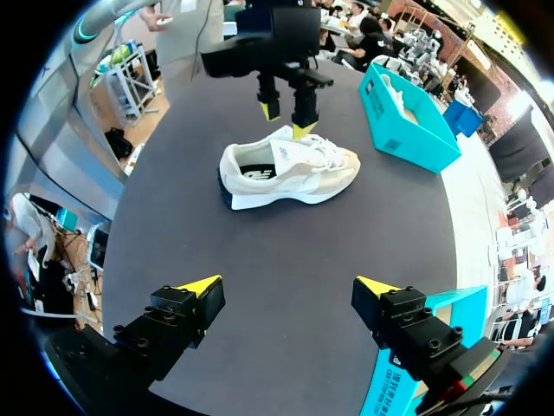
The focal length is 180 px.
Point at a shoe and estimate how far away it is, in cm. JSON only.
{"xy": [285, 172], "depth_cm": 27.9}
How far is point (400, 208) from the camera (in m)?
0.408
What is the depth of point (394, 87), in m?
0.534
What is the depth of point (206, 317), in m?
0.080
